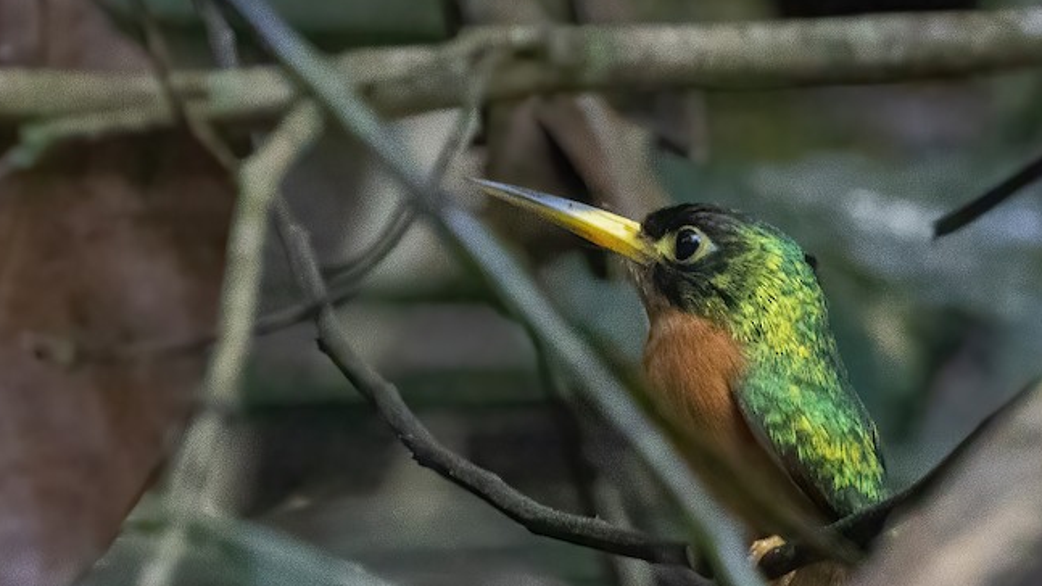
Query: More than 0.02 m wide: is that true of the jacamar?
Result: yes
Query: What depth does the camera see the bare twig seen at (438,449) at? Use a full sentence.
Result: Relative to the camera, the bare twig seen at (438,449) sits at a depth of 0.609 m.
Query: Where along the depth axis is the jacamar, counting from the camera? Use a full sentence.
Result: Measured from the camera, the jacamar is 0.787 m away.
